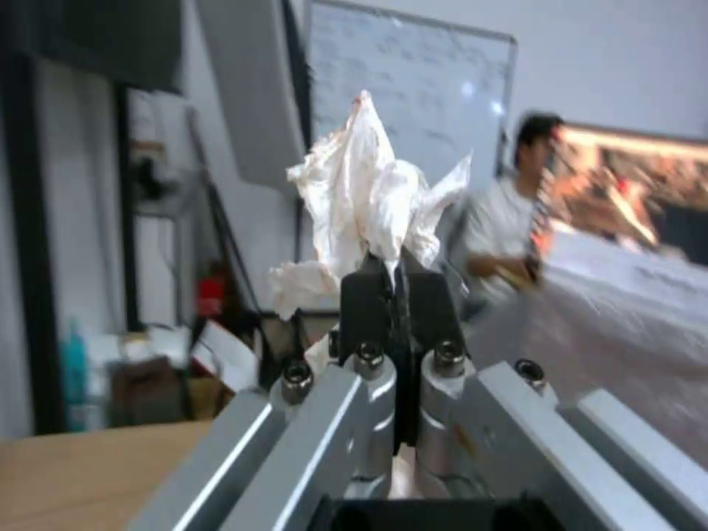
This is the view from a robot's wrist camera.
hey which is further back, the spot at pixel x=280, y=132 or the spot at pixel x=434, y=139
spot at pixel x=434, y=139
Between the spot at pixel x=620, y=217 and the spot at pixel x=434, y=139, what's the distance? (Unit: metres)
1.89
Identify whichever of the spot at pixel x=484, y=147 and the spot at pixel x=23, y=245 lies farther from the camera.
spot at pixel x=484, y=147
What's the camera depth reading for the spot at pixel x=633, y=104? (Unit: metres)
2.98
is the spot at pixel x=620, y=217 more distant from the lens than the spot at pixel x=529, y=72
Reply YES or NO.
NO
Now find how far the spot at pixel x=633, y=104 is from the spot at pixel x=23, y=245. (Unit: metres)
3.85
